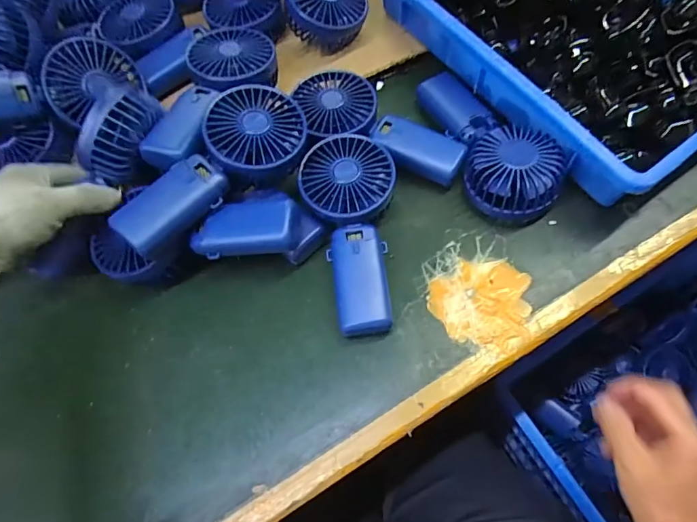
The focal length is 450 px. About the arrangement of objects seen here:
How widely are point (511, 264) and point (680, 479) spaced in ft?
0.67

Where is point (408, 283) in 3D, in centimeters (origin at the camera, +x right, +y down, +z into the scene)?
(5.4, 2.0, 39.4)

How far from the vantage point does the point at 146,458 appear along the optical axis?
1.176 feet

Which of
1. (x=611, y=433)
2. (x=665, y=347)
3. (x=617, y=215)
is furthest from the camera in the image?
(x=665, y=347)

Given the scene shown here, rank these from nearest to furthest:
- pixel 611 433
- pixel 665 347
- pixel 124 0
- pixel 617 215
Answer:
pixel 611 433
pixel 617 215
pixel 124 0
pixel 665 347

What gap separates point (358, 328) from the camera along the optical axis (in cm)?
36.4

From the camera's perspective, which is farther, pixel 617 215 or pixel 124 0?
pixel 124 0

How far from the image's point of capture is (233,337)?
0.40 metres

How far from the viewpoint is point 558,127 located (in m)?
0.38

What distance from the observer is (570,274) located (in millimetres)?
386

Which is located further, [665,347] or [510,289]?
[665,347]

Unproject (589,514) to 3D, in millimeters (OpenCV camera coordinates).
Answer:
(294, 309, 529)

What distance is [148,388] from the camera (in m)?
0.38

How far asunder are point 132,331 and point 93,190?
0.12 meters

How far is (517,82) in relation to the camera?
15.47 inches

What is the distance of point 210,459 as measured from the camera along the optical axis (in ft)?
1.17

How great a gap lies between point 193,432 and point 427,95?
390mm

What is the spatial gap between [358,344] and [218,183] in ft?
0.59

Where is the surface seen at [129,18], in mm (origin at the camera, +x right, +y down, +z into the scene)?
(-238, -266, 500)

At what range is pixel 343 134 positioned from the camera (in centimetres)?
42.4

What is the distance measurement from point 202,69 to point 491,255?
1.071 feet

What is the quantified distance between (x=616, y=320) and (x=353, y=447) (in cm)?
58.8
